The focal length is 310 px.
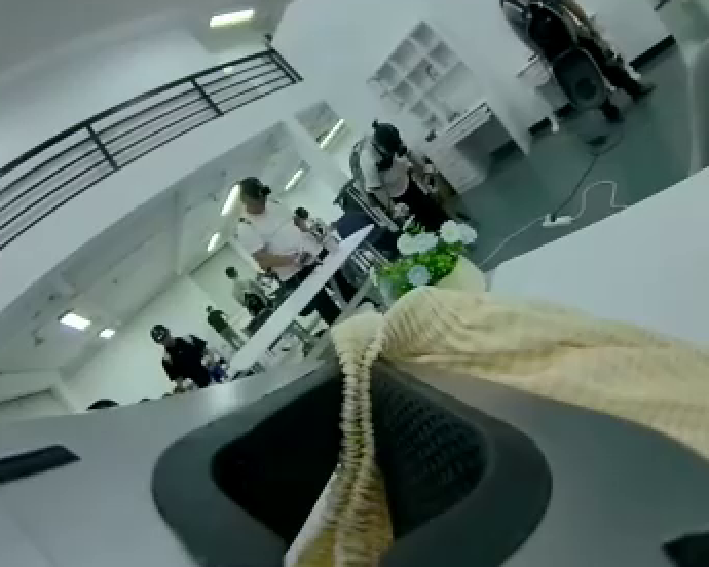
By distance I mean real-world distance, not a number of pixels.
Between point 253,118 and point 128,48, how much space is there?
2.279 metres

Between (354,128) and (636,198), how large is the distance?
383.9 cm

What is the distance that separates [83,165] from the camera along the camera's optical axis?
2.643 metres

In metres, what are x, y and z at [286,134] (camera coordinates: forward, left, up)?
(3.950, 0.978, 2.059)

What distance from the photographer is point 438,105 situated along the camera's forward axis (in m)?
3.285

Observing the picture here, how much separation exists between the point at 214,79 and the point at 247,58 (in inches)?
28.00

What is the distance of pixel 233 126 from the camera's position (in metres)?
3.435

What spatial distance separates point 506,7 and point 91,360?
8.454 meters

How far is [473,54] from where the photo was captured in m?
2.660

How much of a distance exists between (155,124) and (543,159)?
440.8 centimetres

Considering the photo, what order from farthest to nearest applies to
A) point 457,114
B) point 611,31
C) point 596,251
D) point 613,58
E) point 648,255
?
point 457,114, point 611,31, point 613,58, point 596,251, point 648,255

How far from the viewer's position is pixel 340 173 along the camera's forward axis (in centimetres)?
407.2

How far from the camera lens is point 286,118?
384.6 centimetres

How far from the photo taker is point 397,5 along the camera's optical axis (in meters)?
2.627

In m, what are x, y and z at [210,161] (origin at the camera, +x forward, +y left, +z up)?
(3.234, 1.703, 1.365)

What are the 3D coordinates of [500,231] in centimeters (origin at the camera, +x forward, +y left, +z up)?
(226.5, -114.6, 37.8)

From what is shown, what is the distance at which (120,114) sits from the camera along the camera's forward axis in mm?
2877

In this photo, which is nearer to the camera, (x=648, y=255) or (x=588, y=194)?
(x=648, y=255)

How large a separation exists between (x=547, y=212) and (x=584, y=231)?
5.900 feet

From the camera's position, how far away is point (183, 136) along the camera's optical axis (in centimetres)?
310.7

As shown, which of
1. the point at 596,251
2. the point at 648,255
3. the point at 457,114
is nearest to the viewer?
the point at 648,255

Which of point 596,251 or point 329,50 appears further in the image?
point 329,50
